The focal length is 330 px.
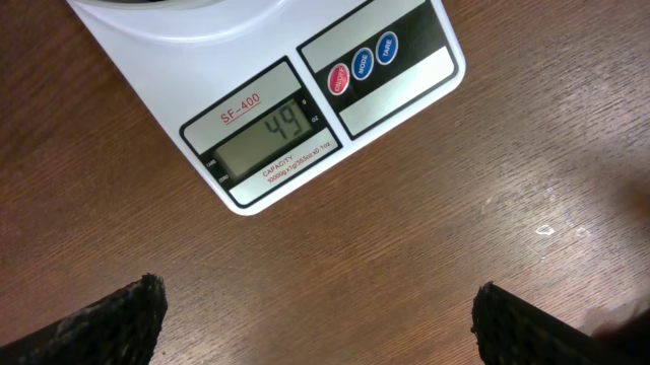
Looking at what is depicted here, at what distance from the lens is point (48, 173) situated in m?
0.194

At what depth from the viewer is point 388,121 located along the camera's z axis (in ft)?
0.591

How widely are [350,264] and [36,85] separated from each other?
0.212 metres

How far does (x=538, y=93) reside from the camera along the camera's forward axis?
7.71 inches

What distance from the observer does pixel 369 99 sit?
17.5 centimetres

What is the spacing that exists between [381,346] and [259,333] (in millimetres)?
87

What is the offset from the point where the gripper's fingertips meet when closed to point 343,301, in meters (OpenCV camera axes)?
(0.013, 0.047, 0.129)

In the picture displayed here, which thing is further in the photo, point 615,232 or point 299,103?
point 615,232

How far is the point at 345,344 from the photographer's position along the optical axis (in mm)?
233

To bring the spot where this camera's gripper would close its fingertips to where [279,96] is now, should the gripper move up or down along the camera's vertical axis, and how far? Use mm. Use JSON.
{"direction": "up", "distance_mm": 78}

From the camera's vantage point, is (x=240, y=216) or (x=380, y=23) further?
(x=240, y=216)

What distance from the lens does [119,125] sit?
0.190 meters

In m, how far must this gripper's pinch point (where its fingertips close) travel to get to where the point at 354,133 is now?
0.106

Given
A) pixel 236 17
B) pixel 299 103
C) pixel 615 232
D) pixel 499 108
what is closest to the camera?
pixel 236 17

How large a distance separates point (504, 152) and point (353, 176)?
0.095 m

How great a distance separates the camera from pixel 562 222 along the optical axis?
0.217 m

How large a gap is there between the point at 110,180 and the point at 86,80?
0.058 metres

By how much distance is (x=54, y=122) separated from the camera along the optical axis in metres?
0.188

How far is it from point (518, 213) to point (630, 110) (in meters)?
0.090

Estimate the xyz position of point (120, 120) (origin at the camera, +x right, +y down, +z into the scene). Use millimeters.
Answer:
(-118, -37, 189)

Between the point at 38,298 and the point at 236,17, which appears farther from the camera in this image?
the point at 38,298

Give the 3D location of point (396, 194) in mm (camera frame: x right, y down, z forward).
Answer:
(45, 7, 207)

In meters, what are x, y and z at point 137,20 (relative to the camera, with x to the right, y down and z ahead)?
(-0.084, -0.073, 0.146)

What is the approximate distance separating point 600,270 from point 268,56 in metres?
0.261

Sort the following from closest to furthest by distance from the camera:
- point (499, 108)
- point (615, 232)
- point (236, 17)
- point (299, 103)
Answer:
point (236, 17) < point (299, 103) < point (499, 108) < point (615, 232)

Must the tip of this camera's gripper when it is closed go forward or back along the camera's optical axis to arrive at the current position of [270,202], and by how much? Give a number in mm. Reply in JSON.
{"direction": "forward", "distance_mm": 94}

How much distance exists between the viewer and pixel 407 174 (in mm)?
205
